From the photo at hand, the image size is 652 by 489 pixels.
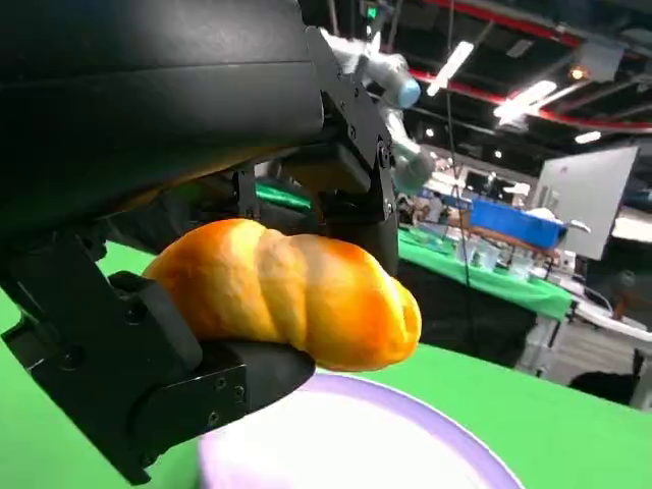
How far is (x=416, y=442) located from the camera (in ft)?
0.949

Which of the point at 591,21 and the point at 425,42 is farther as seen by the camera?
the point at 425,42

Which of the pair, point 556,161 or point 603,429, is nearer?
point 603,429

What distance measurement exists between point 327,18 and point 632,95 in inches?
143.12

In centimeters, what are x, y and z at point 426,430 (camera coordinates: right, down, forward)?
(7.1, 13.9, 29.9)

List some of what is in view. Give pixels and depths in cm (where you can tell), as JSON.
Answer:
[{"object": "bread roll", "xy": [295, 295]}, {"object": "plate", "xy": [408, 439], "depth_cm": 29.1}]

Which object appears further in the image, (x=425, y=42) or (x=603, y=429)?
(x=425, y=42)

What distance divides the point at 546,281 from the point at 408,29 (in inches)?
196.18

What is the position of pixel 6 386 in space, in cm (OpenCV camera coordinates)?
(-19.3, 8.4, 23.6)

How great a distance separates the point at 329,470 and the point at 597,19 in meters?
4.464

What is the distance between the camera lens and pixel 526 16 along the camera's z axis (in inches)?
141.25

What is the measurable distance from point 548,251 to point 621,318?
0.257 meters

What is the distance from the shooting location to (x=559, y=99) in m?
4.924

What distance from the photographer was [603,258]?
3.834 ft

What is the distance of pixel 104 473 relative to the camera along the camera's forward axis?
0.640 feet

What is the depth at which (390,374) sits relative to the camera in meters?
0.426

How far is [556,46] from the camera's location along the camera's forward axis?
418.1 centimetres

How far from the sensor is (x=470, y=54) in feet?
16.201
